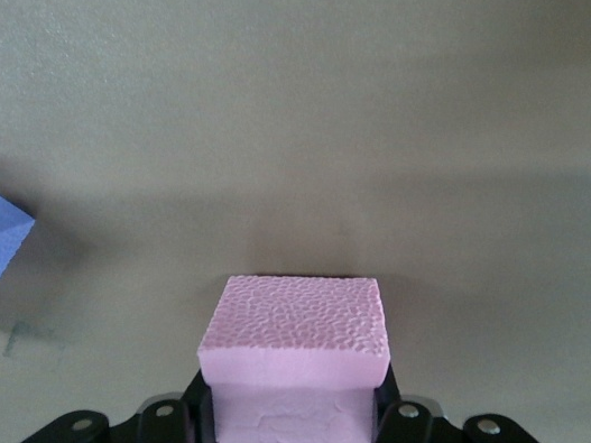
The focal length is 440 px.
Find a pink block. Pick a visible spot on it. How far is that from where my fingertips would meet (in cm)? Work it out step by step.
Where the fingertips would meet: pixel (298, 389), depth ≈ 16.4 cm
Pink block: pixel (293, 353), depth ≈ 13.0 cm
Ahead = object depth - fingertip depth = 13.0 - 16.4 = -3.4 cm
Right of the fingertips ≈ 0.1 cm
Down from the fingertips ≈ -2.4 cm
Straight-line distance = sqrt(ahead^2 + right^2 + down^2) = sqrt((-3.4)^2 + 0.1^2 + (-2.4)^2) = 4.2 cm
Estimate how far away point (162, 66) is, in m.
0.17
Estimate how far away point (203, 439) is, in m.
0.12
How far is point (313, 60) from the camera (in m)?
0.17
